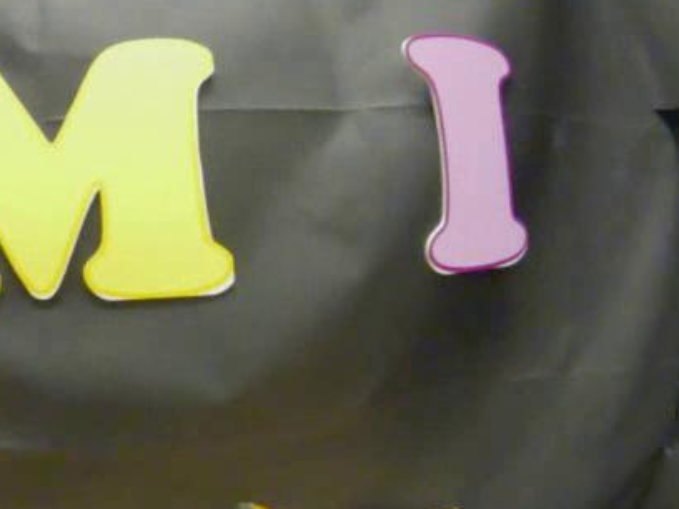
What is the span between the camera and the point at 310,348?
61.4cm

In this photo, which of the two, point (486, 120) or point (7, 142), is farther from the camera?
point (486, 120)

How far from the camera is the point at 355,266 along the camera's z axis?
62.8 centimetres

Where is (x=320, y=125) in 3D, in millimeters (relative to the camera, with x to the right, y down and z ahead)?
(-14, -171, 632)

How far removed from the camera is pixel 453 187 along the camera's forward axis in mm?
652

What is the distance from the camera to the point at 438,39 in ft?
2.103

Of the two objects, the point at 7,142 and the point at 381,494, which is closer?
the point at 7,142

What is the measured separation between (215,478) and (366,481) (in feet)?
0.676

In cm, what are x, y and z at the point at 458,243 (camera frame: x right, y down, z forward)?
(14.9, -1.7, 65.7)

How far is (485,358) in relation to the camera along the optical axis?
697 mm

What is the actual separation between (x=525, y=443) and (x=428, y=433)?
0.584 ft

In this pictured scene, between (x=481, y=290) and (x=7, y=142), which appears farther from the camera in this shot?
(x=481, y=290)

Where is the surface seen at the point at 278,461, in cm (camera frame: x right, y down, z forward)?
(-5.9, 28.5, 62.2)

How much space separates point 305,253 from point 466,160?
245mm

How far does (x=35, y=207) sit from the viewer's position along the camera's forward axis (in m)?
0.525

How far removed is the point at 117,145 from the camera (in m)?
0.556

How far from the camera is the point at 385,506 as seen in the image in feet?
2.253

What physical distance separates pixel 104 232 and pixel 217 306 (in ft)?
0.518

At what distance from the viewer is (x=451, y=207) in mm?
653

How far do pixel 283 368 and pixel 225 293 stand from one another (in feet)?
0.390

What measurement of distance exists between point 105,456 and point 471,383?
48.0 centimetres
